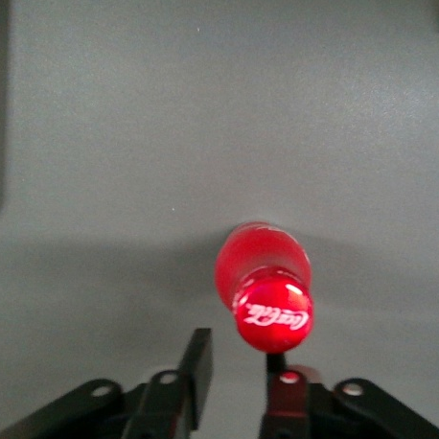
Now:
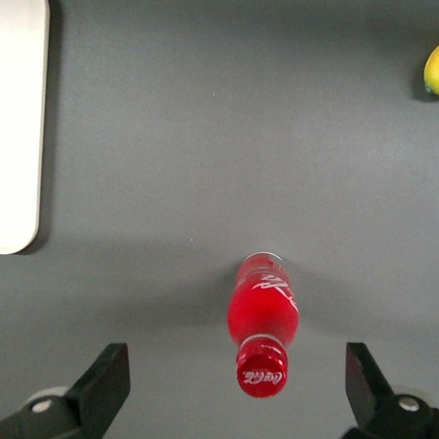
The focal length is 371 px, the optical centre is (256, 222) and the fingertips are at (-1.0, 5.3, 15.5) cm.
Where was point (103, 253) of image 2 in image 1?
[66, 227]
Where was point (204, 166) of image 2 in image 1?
[187, 119]
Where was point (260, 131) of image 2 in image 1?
[255, 75]
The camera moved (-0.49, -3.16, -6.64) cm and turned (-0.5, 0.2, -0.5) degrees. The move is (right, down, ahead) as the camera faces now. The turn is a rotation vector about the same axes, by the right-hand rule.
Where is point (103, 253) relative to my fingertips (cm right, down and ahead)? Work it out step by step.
In image 1: (66, 227)
Lens distortion: small
With the camera's turn undone = (66, 227) rotated by (0.5, -0.2, 0.5) degrees = (64, 222)
Parallax in x = 64 - 103 = -39 px
Pixels from centre = 64 - 256 = -192 px
Depth = (focal length * move right - pixels from centre * move ahead) / parallax = (371 * (-0.49) - (-192) * (-6.64)) / (-39) = (-181.79 - 1274.88) / (-39) = -1456.67 / (-39) = 37.4 cm
Right of the camera = (x - centre x) * depth / focal length = (103 - 256) * 37.4 / 371 = -15.4 cm
Down from the camera = (y - centre y) * depth / focal length = (253 - 222) * 37.4 / 371 = 3.1 cm
From the fingertips = (right, down, depth) - fingertips = (-15.4, 3.1, 37.4) - (-1.0, 5.3, 15.5) = (-14.4, -2.2, 21.9) cm
Would the fingertips close on that exact spot? no
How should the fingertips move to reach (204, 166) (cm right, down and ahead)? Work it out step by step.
In image 1: (187, 119)
Lens distortion: small
With the camera's turn undone = (187, 119) rotated by (0.5, -0.2, 0.5) degrees = (186, 115)
Parallax in y = 115 - 166 = -51 px
Pixels from centre = 115 - 222 = -107 px
Depth = (focal length * move down - pixels from centre * move ahead) / parallax = (371 * (-3.16) - (-107) * (-6.64)) / (-51) = (-1172.36 - 710.48) / (-51) = -1882.84 / (-51) = 36.9 cm
Right of the camera = (x - centre x) * depth / focal length = (204 - 256) * 36.9 / 371 = -5.2 cm
Down from the camera = (y - centre y) * depth / focal length = (166 - 222) * 36.9 / 371 = -5.6 cm
From the fingertips = (right, down, depth) - fingertips = (-5.2, -5.6, 36.9) - (-1.0, 5.3, 15.5) = (-4.2, -10.9, 21.4) cm
Would the fingertips close on that exact spot? no
